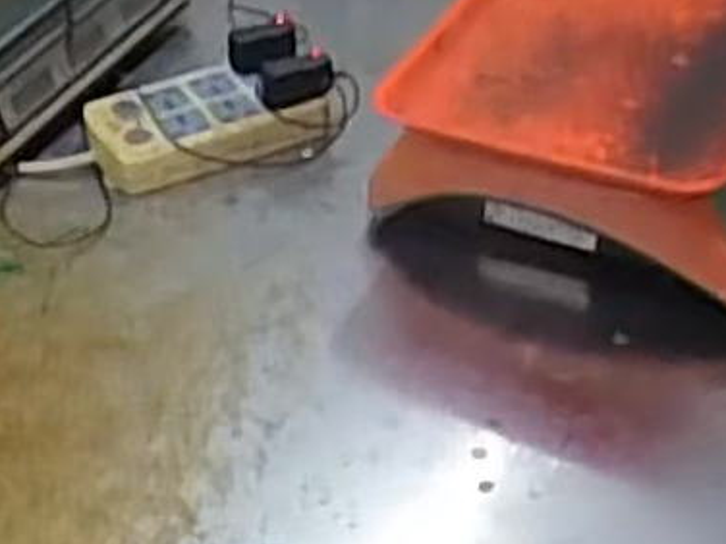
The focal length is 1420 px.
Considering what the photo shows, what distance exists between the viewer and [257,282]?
3.334 feet

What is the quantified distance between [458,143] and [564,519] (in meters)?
0.256

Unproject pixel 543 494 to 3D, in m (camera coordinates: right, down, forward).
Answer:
(0.107, 0.133, 0.856)

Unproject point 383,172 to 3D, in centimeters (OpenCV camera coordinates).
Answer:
(1.3, -6.8, 98.8)

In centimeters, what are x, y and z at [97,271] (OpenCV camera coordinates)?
(-19.4, -0.1, 102.2)

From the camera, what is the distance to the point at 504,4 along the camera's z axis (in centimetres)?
106.8

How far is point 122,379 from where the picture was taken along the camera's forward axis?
922 millimetres

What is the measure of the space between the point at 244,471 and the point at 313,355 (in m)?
0.115

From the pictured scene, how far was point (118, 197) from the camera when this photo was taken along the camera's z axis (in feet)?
3.491

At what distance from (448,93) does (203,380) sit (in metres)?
0.255

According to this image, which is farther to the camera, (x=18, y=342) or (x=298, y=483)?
(x=18, y=342)

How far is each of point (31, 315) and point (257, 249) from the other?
0.185 m

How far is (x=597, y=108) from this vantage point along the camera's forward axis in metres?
0.973

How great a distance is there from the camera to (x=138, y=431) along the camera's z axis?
0.884 metres

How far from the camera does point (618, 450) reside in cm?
88.6

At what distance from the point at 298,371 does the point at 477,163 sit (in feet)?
0.590

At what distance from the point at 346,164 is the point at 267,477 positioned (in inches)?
13.57

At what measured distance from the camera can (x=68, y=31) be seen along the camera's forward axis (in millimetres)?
1125

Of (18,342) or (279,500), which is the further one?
(18,342)

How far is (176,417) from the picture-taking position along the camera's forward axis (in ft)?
2.933
